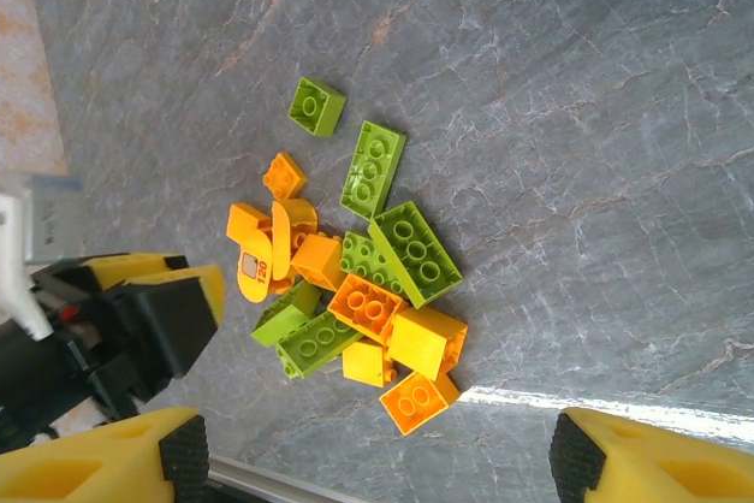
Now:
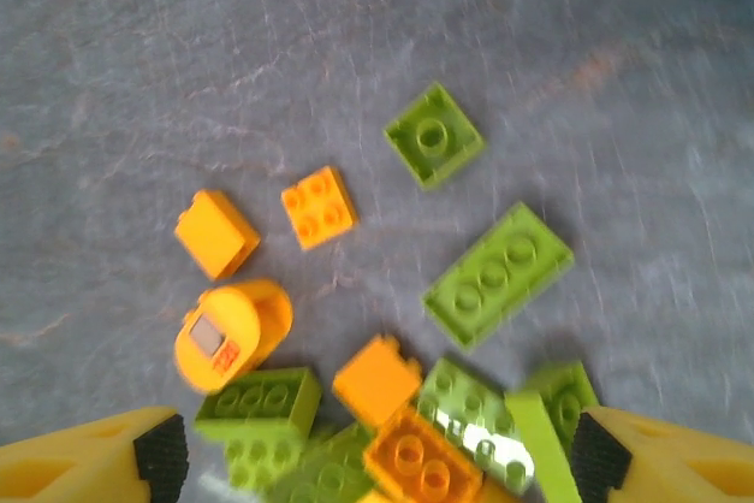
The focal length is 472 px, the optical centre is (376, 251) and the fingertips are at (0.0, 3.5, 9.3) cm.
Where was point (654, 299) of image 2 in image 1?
[459, 141]
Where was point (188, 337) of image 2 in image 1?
[242, 274]
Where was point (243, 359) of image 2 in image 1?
[269, 269]
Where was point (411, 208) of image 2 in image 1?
[328, 155]
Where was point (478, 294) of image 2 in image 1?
[366, 185]
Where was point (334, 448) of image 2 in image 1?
[325, 316]
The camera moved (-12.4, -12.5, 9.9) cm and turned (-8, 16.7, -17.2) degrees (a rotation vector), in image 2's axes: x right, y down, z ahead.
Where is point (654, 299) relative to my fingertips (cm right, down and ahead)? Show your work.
Match in image 1: (459, 141)
Lens distortion: small
Corrected for the turn = (459, 141) rotated by (8, -16.7, 17.2) degrees = (362, 82)
Disparity in x = 362 - 654 = -292 px
Pixels from centre = 362 - 376 = -14 px
Depth = (focal length × move right - pixels from centre × move ahead) / disparity = (472 × (-12.4) - (-14) × 9.9) / (-292) = (-5852.8 - (-138.6)) / (-292) = -5714.2 / (-292) = 19.6 cm
Right of the camera ≈ 11.7 cm
Down from the camera ≈ 2.0 cm
From the fingertips = (right, down, depth) - fingertips = (11.7, 2.0, 19.6) - (0.0, 3.5, 9.3) = (11.7, -1.5, 10.3) cm
If I closed now, would that point be between the fingertips? no
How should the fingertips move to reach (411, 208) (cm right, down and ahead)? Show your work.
Match in image 1: (328, 155)
Lens distortion: small
Corrected for the turn = (328, 155) rotated by (8, -16.7, 17.2) degrees = (223, 42)
Disparity in x = 223 - 411 = -188 px
Pixels from centre = 223 - 376 = -153 px
Depth = (focal length × move right - pixels from centre × move ahead) / disparity = (472 × (-12.4) - (-153) × 9.9) / (-188) = (-5852.8 - (-1514.7)) / (-188) = -4338.1 / (-188) = 23.1 cm
Right of the camera = (x - centre x) × depth / focal length = (411 - 376) × 23.1 / 472 = 1.7 cm
Down from the camera = (y - centre y) × depth / focal length = (208 - 251) × 23.1 / 472 = -2.1 cm
From the fingertips = (right, down, depth) - fingertips = (1.7, -2.1, 23.1) - (0.0, 3.5, 9.3) = (1.7, -5.6, 13.8) cm
If I closed now, would that point be between the fingertips? no
